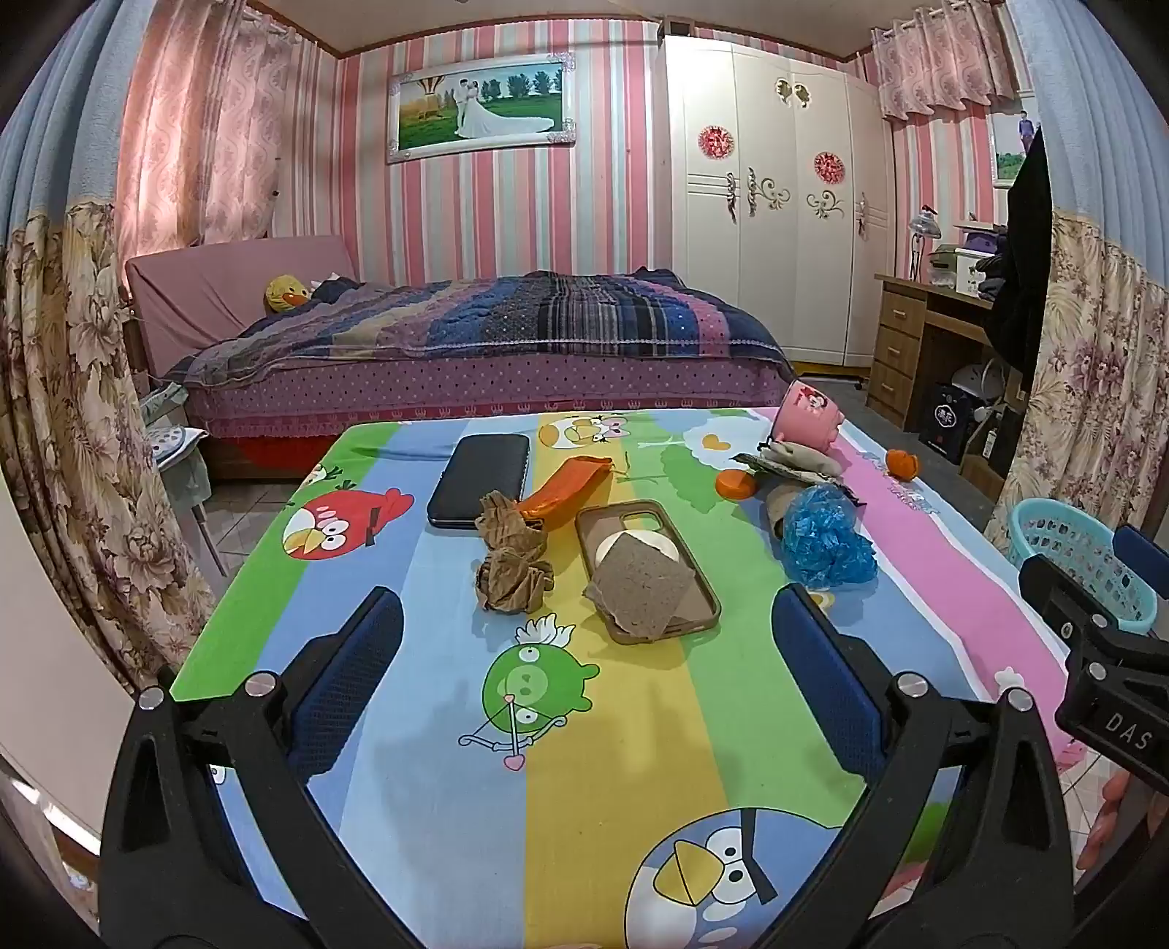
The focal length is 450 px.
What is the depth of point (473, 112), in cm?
232.8
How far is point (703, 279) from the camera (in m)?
2.366
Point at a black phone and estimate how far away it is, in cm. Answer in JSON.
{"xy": [479, 479], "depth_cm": 42.0}
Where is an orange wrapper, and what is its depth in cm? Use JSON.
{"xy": [567, 486], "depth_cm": 39.7}
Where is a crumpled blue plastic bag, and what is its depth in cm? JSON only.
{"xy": [826, 541], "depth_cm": 28.1}
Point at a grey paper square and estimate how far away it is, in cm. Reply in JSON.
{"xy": [644, 585], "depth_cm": 26.2}
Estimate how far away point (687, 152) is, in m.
2.036
